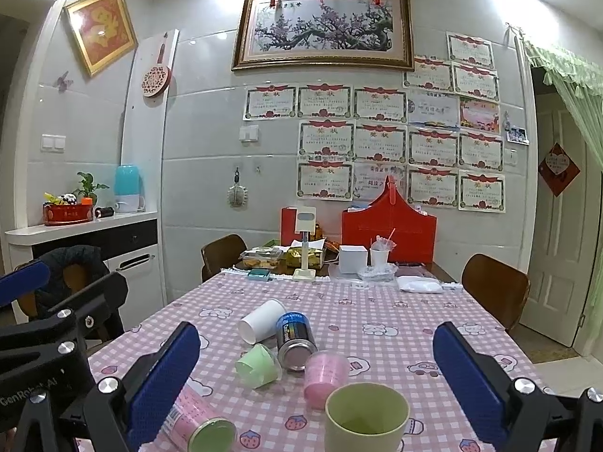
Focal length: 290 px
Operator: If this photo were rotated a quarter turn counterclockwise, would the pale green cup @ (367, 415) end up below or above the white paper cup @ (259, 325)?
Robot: Above
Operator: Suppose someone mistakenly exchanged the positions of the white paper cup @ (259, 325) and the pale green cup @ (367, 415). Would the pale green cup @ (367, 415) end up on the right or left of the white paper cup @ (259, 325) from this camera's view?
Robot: Left
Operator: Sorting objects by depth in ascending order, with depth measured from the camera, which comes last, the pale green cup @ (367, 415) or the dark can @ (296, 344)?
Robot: The dark can
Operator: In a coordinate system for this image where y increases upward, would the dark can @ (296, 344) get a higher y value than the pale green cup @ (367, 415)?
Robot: Yes
